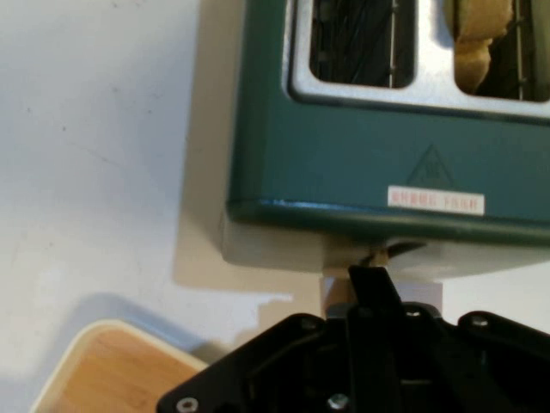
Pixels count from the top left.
depth of the toaster at (343, 163) - 16.0 centimeters.
depth of the bread at (482, 43) - 16.9 centimeters.
depth of the small lever at (381, 255) - 19.4 centimeters.
depth of the spot at (255, 188) - 15.8 centimeters.
depth of the spot at (512, 311) - 32.0 centimeters.
depth of the spot at (477, 28) - 16.1 centimeters.
camera-to-spot at (235, 144) distance - 16.6 centimeters.
